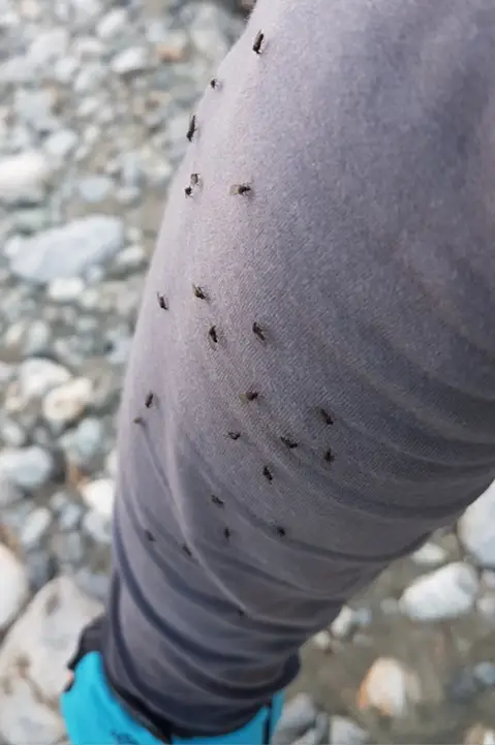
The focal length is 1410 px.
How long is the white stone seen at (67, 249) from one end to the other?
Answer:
Approx. 0.4 ft.
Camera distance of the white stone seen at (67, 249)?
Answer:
Approx. 4.7 ft.
